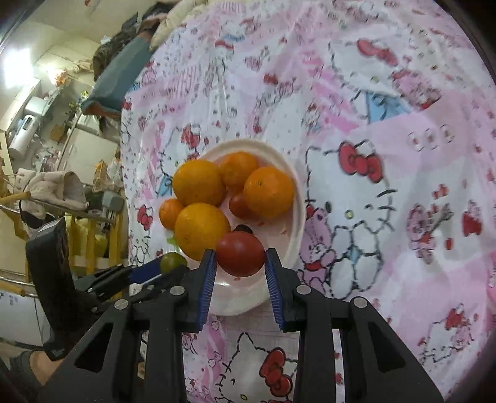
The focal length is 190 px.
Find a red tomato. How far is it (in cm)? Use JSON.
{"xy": [240, 254], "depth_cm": 11.1}
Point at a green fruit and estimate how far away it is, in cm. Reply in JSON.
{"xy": [171, 259], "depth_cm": 19.2}
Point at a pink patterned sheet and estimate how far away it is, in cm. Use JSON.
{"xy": [376, 97], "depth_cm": 13.2}
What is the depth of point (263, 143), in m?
0.188
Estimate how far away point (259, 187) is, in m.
0.148
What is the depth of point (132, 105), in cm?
38.7
